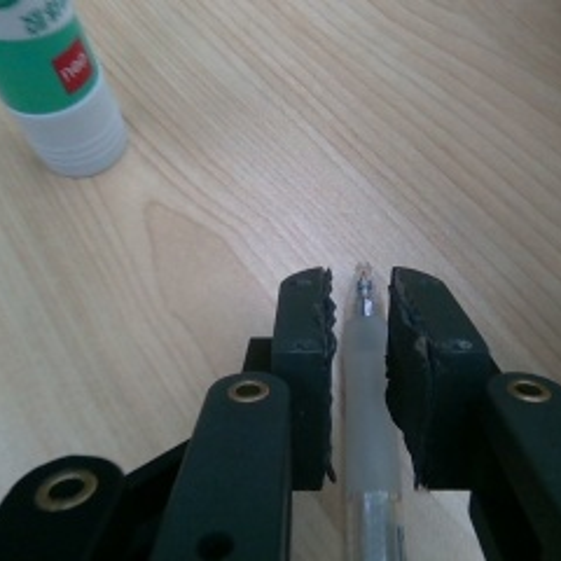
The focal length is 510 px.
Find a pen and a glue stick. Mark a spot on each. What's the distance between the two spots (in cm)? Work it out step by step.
Pen: pixel (375, 534), depth ≈ 8.9 cm
Glue stick: pixel (24, 38), depth ≈ 10.7 cm
Gap across the image ≈ 12.0 cm
Depth gap = 10.7 − 8.9 = 1.8 cm
Straight-line distance = √(gap across the image² + depth gap²) = √(12.0² + 1.8²) = 12.1 cm
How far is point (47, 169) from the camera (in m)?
0.147
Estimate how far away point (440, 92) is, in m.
0.165
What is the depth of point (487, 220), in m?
0.143
